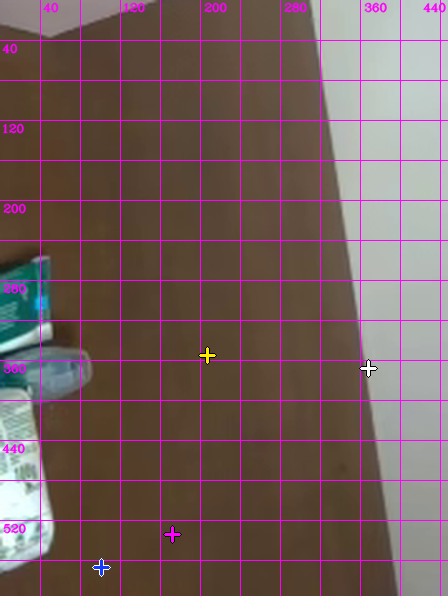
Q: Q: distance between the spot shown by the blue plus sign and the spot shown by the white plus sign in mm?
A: 304 millimetres.
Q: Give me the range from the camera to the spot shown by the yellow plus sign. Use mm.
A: 455 millimetres.
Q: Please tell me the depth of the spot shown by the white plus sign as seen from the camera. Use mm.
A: 626 millimetres.
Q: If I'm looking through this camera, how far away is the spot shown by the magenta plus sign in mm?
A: 415 millimetres.
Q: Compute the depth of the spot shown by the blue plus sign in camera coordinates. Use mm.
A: 372 millimetres.
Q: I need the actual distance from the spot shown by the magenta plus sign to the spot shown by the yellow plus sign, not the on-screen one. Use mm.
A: 88 millimetres.
